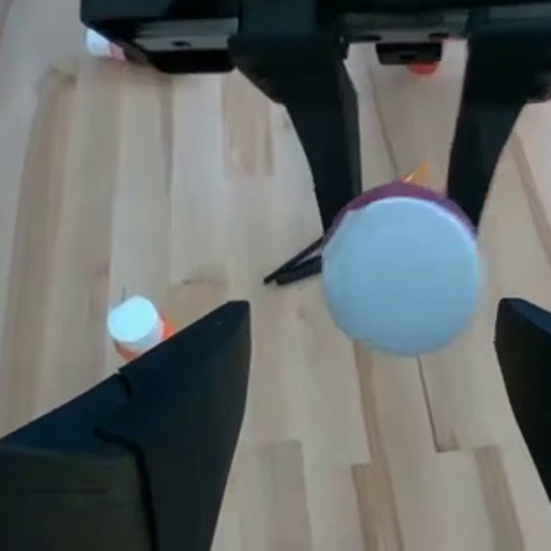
1. In a horizontally mirrored copy of this shot, the orange white-capped bottle at pixel <139, 326> sits on which side of the white cap at pixel <403, 265>, left or right?
right
2. If this image were rotated 180 degrees, on which side of the white cap at pixel <403, 265> would the orange white-capped bottle at pixel <139, 326> be, right or left?
right
